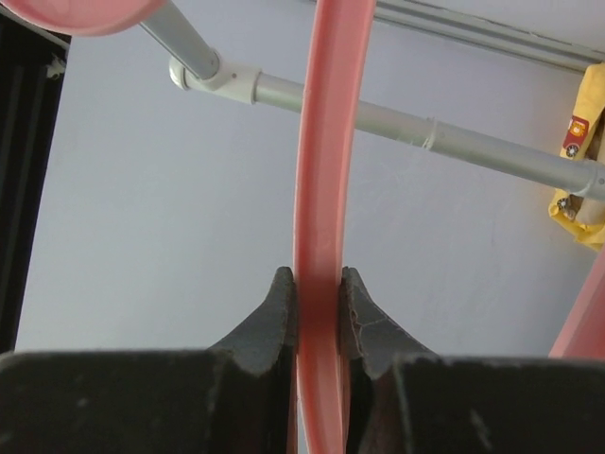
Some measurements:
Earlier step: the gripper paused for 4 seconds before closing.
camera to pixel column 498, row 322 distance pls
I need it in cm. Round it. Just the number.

70

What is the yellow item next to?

The yellow item is next to the right end of the grey pipe.

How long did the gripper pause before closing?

4 seconds

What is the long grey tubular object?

A pipe

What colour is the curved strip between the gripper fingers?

The curved strip is pink.

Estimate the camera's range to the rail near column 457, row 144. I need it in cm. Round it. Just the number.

28

